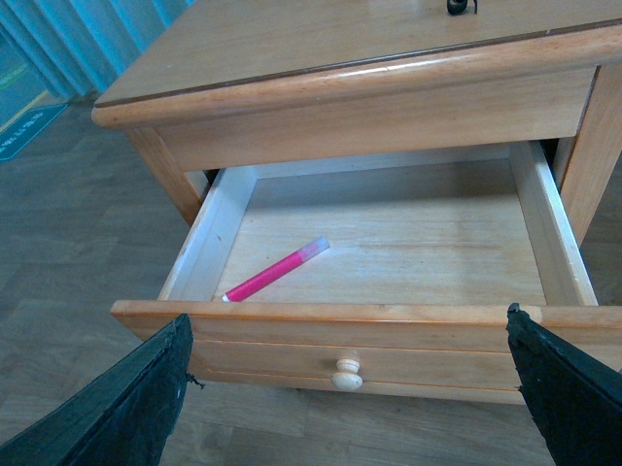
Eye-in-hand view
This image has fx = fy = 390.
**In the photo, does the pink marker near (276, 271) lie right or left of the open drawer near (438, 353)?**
Left.

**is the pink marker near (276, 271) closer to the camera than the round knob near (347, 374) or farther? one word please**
Farther.

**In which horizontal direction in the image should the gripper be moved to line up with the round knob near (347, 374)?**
Right.

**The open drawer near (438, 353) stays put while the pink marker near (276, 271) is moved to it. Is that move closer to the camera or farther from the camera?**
Closer.

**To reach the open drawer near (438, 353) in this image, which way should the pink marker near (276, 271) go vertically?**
Down.

